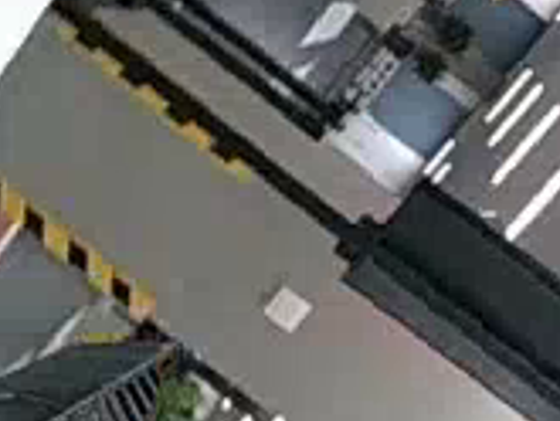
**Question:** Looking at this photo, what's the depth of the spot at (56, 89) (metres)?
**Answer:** 2.46 m

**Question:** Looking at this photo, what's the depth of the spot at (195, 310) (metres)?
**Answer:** 2.55 m

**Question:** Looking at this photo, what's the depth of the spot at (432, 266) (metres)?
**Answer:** 1.67 m

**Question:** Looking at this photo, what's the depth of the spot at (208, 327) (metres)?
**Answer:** 2.56 m

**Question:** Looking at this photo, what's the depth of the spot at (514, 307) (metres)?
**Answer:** 1.67 m

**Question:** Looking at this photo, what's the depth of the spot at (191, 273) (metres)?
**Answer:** 2.52 m

